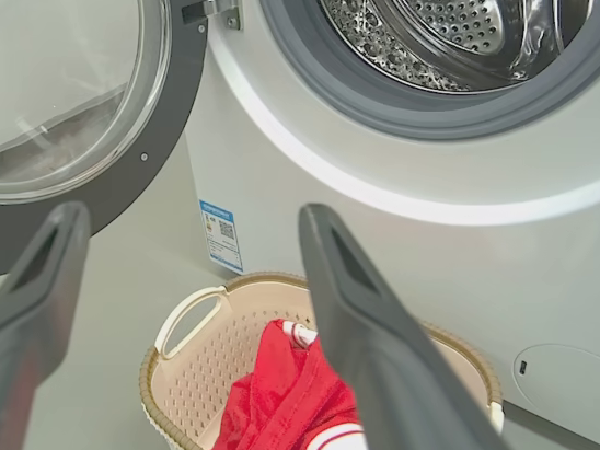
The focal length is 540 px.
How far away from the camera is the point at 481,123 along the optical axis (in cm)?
49.2

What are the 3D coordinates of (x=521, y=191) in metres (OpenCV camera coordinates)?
(0.179, -0.030, 0.504)

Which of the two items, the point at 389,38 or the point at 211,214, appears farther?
the point at 211,214

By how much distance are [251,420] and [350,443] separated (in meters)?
0.087

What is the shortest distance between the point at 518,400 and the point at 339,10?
1.396ft

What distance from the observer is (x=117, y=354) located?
2.362 feet

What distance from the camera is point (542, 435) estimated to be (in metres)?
0.629

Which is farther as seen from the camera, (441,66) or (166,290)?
(166,290)

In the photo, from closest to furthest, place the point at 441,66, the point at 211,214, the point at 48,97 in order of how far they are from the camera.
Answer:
the point at 48,97 < the point at 441,66 < the point at 211,214

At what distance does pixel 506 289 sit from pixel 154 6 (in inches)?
15.68

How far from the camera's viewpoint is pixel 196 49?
0.528 metres

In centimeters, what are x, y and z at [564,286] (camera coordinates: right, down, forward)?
(21.2, 4.8, 51.3)

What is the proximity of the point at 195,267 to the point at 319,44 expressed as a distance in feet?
1.488

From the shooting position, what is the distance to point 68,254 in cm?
8.5

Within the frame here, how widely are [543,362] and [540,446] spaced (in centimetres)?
10.5

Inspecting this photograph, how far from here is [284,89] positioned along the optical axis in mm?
586

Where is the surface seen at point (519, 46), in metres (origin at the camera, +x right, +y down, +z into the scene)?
(0.167, -0.140, 0.456)

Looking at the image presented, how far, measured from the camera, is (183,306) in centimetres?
55.3

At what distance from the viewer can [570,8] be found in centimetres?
42.2

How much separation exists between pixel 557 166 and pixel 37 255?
462 millimetres

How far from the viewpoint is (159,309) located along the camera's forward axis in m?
0.792

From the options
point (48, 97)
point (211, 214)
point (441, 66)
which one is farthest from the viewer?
point (211, 214)

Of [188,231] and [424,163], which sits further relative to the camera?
[188,231]
